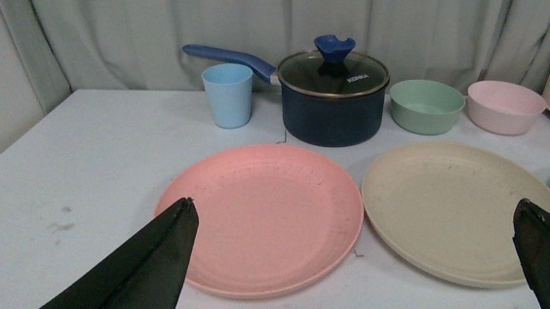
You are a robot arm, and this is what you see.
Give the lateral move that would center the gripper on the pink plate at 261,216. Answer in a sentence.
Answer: The sideways correction needed to align the end effector with the pink plate at 261,216 is 6.5 cm to the left.
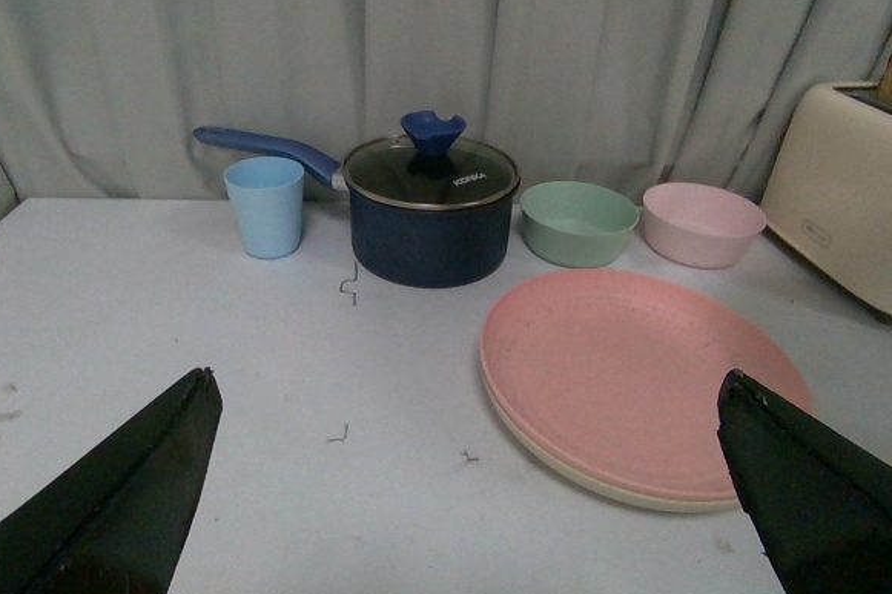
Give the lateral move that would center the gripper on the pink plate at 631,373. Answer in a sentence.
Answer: The sideways correction needed to align the end effector with the pink plate at 631,373 is 16.8 cm to the right.
